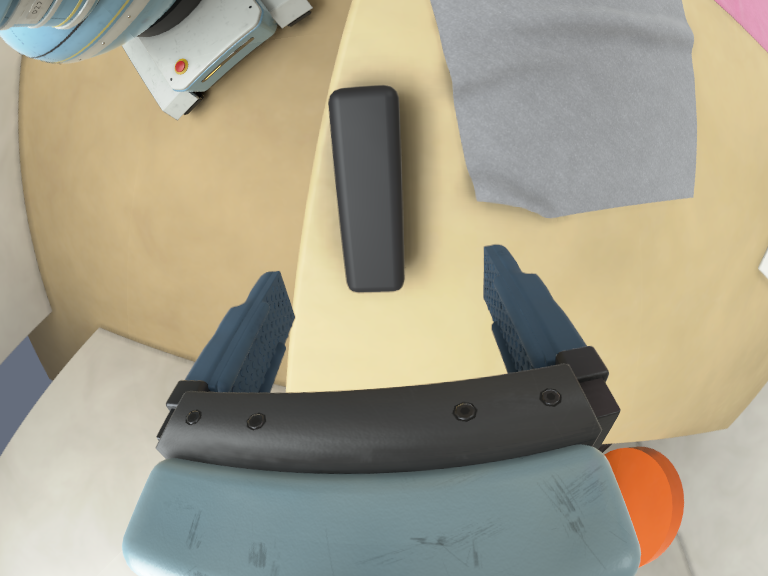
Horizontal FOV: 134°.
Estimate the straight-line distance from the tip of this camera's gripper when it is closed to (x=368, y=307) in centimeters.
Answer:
24.6

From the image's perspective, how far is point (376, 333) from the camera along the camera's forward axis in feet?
1.371

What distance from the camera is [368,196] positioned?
0.277 metres

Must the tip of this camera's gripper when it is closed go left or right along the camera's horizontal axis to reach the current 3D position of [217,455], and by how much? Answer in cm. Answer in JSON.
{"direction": "left", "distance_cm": 3.4}

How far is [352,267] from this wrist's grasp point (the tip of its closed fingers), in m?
0.164

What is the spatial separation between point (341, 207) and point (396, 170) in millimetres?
59

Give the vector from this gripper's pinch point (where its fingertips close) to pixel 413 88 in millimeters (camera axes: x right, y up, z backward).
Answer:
(28, 186, -115)

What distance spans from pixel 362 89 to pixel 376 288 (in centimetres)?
18.7

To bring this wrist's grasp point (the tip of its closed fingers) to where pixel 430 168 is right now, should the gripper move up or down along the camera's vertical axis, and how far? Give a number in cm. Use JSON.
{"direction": "up", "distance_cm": 11.7}

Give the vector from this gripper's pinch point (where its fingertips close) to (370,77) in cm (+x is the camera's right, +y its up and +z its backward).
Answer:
(-1.2, 19.6, -11.0)

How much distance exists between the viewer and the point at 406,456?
2.05 inches

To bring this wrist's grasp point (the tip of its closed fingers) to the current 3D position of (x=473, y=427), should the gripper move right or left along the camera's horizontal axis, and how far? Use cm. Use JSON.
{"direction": "right", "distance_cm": 1.7}

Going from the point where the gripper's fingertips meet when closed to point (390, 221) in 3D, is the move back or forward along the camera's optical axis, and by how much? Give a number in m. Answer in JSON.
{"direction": "forward", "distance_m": 0.135}

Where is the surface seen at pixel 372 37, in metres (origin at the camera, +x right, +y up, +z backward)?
(-0.011, 0.233, -0.242)

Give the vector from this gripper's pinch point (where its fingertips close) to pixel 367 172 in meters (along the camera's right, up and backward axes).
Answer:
(-0.014, 0.096, -0.112)

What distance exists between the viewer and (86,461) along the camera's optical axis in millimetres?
805

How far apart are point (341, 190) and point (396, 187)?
4.8 cm

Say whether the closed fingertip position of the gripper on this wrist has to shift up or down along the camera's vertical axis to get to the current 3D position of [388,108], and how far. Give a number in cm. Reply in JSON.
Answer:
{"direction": "up", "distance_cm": 14.3}

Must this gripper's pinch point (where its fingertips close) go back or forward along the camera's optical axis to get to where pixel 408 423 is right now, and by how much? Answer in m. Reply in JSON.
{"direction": "back", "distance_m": 0.095}

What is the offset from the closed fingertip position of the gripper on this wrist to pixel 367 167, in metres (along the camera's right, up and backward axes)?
(-0.014, 0.100, -0.110)
